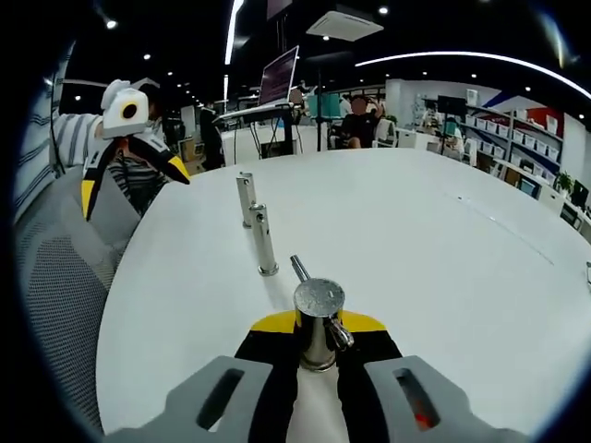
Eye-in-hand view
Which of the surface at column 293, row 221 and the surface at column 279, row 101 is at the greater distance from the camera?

the surface at column 279, row 101

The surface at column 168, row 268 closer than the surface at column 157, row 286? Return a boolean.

false

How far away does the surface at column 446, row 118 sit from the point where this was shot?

~2556 millimeters

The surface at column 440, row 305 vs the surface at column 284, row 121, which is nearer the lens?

the surface at column 440, row 305

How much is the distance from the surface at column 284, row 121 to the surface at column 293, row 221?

~721 millimeters

